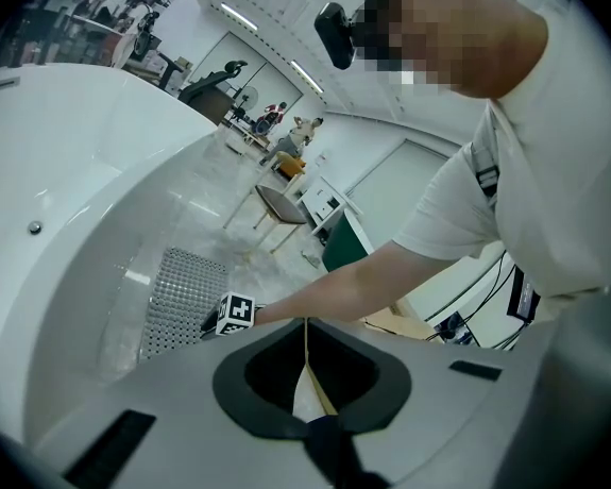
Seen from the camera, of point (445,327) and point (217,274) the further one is point (445,327).
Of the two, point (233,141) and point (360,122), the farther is point (360,122).
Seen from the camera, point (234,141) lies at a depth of 267cm.
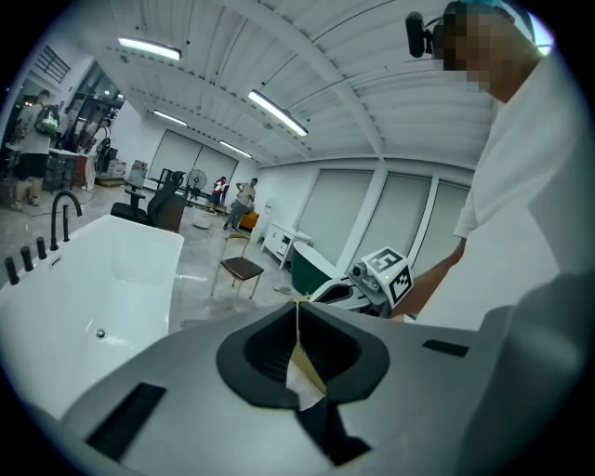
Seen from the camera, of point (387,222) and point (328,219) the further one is point (328,219).
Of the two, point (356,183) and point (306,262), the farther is point (356,183).
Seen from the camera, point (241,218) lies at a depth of 413cm.
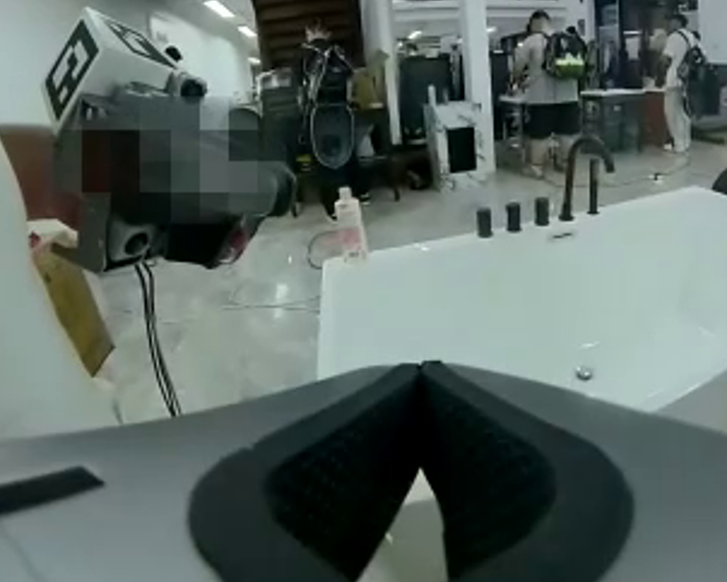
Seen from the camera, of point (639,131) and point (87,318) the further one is point (639,131).
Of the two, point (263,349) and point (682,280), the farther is point (263,349).
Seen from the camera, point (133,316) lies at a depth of 204cm.
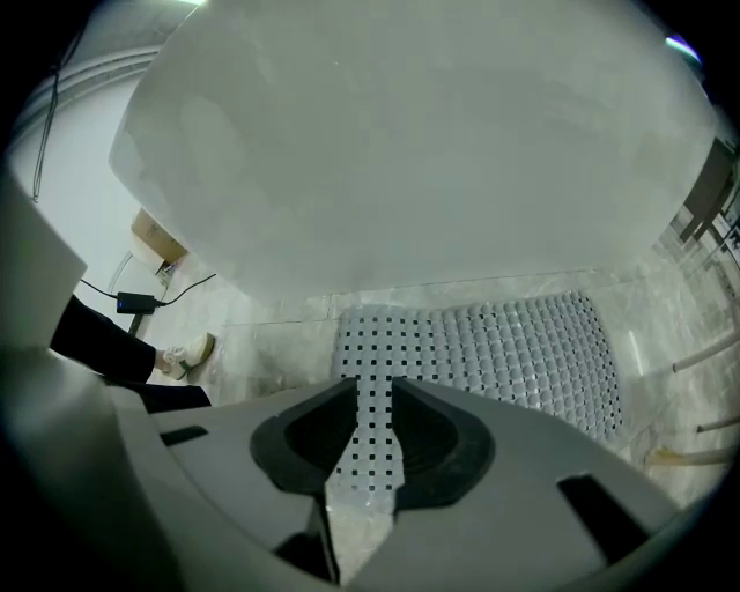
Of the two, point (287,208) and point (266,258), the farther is point (266,258).
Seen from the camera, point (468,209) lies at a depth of 23cm.
